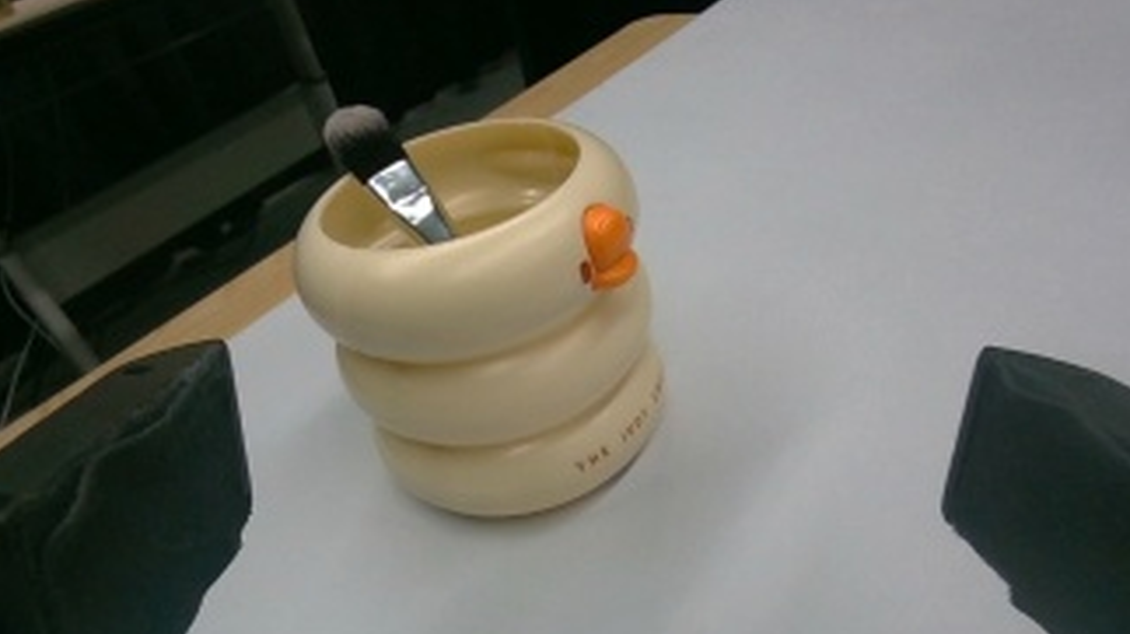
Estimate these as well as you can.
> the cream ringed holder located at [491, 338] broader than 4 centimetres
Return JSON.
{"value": true}
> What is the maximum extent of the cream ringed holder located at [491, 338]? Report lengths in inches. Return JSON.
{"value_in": 5.0}
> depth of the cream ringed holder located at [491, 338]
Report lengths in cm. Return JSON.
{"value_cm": 19.7}
